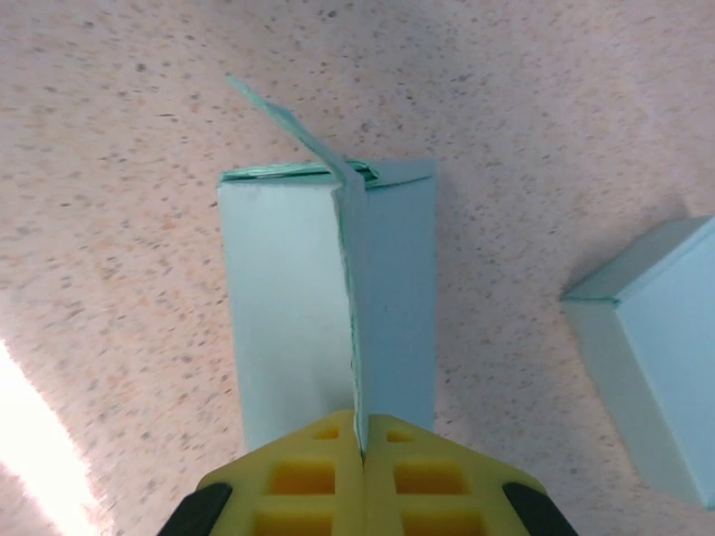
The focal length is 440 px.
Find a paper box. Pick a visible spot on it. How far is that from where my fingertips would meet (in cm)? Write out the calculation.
Where the fingertips would meet: at (365, 434), depth ≈ 9.3 cm
Paper box: at (641, 315), depth ≈ 25.1 cm
Forward = object depth - fingertip depth = 25.1 - 9.3 = 15.8 cm
Right of the fingertips ≈ 16.2 cm
Down from the fingertips ≈ -1.0 cm
Straight-line distance = √(forward² + right² + down²) = √(15.8² + 16.2² + (-1.0)²) = 22.7 cm
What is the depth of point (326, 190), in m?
0.10
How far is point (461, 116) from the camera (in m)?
0.26
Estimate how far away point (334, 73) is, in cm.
23.9
